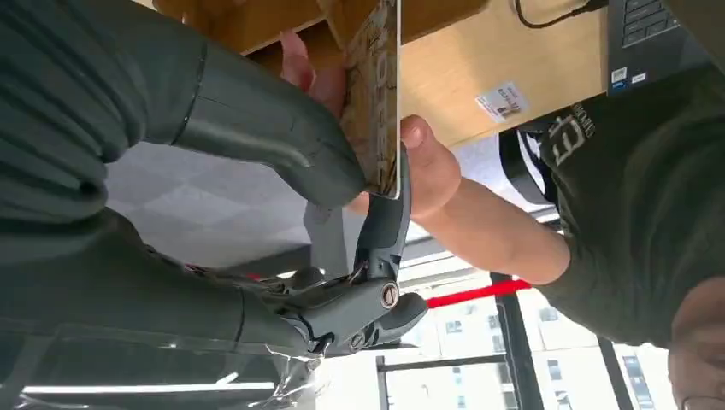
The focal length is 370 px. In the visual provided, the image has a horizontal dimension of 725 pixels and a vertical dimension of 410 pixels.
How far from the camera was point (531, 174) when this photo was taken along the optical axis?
920 mm

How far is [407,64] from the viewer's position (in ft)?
1.48

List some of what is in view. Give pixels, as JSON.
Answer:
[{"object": "patterned card", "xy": [377, 95]}]

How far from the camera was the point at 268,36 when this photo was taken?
29.9 cm

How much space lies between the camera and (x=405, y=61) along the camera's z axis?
1.469ft
